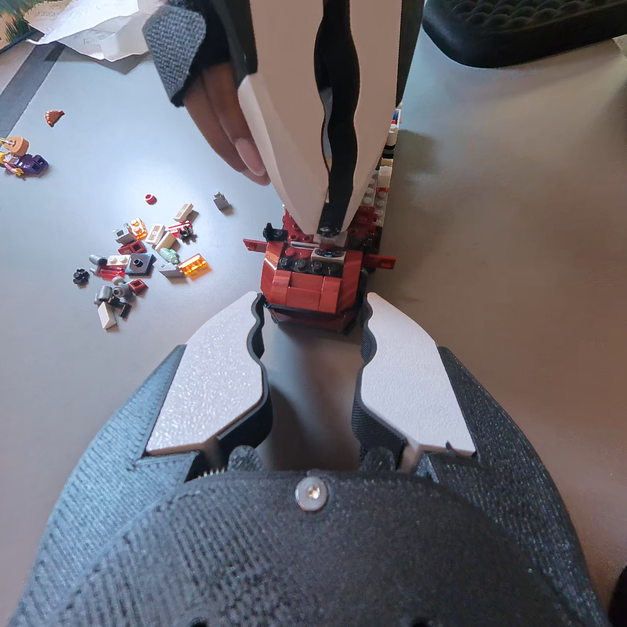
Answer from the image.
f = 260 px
Question: From the camera's viewpoint, is pixel (x=217, y=134) closer in than pixel (x=127, y=535)?
Answer: No.

Question: Pixel (x=67, y=142) vs pixel (x=195, y=216), which is nearer the lens?
Answer: Pixel (x=195, y=216).

Question: Distance of pixel (x=385, y=379) from the lens?
Answer: 7.9 centimeters.

